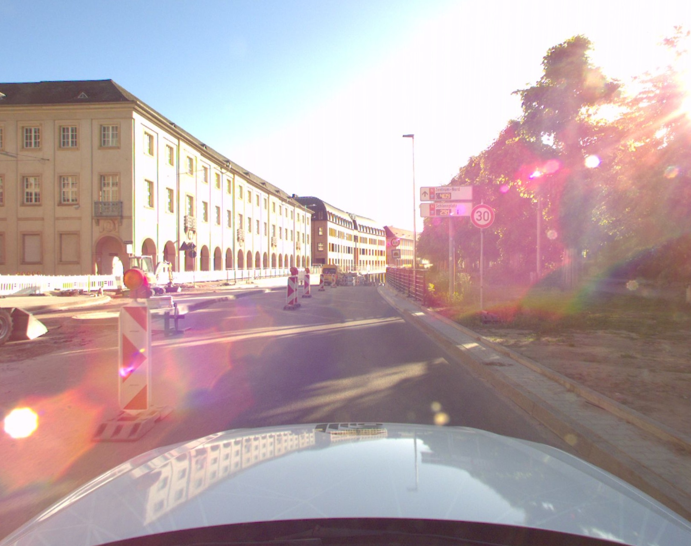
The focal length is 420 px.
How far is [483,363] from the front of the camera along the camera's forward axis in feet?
19.7

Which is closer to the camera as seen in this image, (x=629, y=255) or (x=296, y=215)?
(x=629, y=255)

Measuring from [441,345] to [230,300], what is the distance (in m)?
12.1

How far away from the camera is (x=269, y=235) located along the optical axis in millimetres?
64590

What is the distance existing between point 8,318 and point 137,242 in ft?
73.7

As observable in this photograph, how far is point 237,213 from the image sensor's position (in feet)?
170

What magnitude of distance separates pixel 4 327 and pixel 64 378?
519cm

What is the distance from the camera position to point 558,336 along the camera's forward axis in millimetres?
8022

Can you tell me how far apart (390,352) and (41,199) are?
107 ft

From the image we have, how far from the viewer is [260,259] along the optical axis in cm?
6106

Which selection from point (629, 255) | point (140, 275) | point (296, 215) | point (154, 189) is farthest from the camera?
point (296, 215)

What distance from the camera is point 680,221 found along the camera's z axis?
453 inches

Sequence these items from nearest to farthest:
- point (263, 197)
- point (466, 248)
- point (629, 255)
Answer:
point (629, 255)
point (466, 248)
point (263, 197)

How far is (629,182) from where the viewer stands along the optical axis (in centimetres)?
1093

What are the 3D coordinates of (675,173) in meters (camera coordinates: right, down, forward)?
(9.06, -2.72, 11.43)

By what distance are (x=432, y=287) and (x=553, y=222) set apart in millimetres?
6897

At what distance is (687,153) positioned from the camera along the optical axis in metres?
10.5

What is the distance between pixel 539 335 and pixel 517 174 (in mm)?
13238

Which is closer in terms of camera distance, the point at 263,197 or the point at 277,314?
the point at 277,314

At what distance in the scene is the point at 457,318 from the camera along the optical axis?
10.6 meters

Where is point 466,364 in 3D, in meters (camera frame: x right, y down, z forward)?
(1.91, 1.41, 6.58)

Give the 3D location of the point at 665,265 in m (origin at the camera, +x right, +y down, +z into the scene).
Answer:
(8.94, -0.22, 11.70)

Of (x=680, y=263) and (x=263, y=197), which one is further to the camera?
(x=263, y=197)
